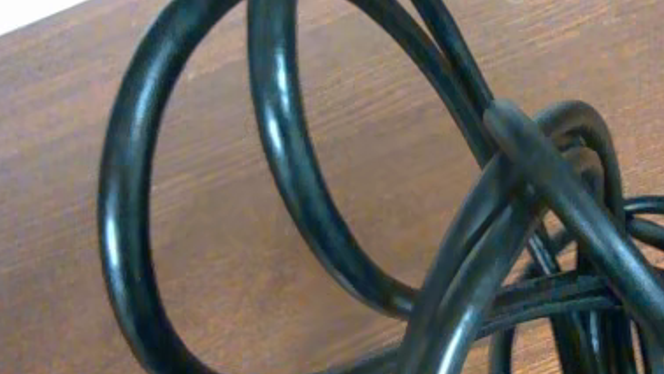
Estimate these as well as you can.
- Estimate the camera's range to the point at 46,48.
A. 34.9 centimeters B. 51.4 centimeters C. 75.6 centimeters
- B. 51.4 centimeters
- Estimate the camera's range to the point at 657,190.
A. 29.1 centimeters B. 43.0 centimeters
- A. 29.1 centimeters
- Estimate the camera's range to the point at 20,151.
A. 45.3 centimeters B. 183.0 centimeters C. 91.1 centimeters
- A. 45.3 centimeters
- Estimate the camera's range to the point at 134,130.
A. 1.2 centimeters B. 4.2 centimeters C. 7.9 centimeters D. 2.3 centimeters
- C. 7.9 centimeters
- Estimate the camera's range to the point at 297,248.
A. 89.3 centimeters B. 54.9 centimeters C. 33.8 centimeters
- C. 33.8 centimeters
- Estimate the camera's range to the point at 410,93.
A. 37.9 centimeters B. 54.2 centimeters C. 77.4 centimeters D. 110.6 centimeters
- A. 37.9 centimeters
